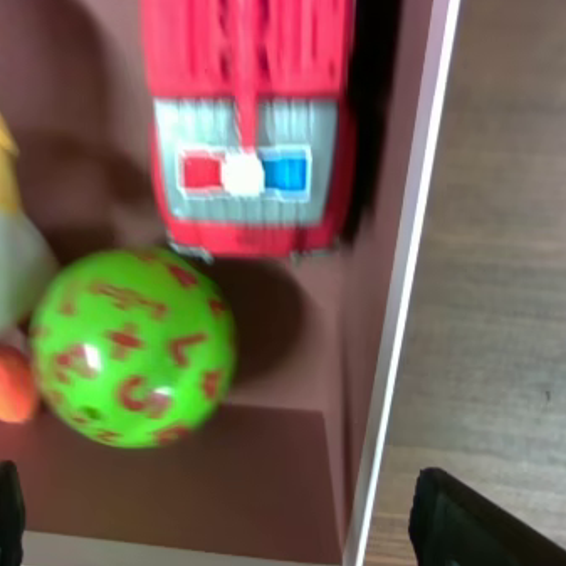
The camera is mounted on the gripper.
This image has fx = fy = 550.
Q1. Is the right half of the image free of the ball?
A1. yes

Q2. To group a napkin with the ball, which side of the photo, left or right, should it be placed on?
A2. left

